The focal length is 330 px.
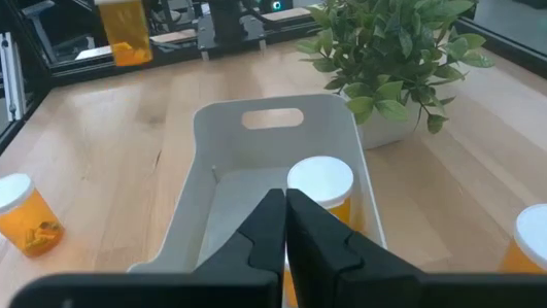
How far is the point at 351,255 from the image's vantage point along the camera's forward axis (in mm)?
65

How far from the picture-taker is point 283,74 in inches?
21.55

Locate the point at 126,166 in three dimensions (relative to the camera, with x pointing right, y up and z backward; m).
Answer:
(-0.179, -0.015, -0.398)

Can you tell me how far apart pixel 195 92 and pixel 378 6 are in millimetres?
320

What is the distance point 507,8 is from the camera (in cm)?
321.7

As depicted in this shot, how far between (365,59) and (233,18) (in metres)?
0.364

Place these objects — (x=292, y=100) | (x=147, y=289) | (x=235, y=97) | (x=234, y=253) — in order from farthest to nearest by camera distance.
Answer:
(x=235, y=97)
(x=292, y=100)
(x=234, y=253)
(x=147, y=289)

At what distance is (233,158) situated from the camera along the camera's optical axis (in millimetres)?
346

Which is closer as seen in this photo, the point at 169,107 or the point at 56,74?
the point at 169,107

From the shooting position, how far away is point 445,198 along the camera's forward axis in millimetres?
305

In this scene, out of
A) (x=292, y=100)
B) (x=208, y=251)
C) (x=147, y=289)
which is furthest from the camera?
(x=292, y=100)

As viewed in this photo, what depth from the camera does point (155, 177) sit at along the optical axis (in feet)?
1.224

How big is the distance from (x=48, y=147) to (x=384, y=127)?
1.450ft

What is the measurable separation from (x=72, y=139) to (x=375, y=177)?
0.410 meters

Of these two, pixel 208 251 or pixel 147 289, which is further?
pixel 208 251

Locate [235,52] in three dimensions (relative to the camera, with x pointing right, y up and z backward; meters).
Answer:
(-0.074, 0.197, -0.645)

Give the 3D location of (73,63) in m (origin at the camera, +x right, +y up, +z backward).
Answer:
(-0.403, 0.183, -0.652)

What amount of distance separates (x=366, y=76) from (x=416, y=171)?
0.348 ft

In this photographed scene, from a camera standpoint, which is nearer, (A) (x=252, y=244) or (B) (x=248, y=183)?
(A) (x=252, y=244)

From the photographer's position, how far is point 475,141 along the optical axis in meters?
0.361

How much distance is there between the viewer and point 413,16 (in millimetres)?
271

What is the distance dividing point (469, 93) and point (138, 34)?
1.317 ft

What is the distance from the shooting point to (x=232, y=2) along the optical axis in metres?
0.577
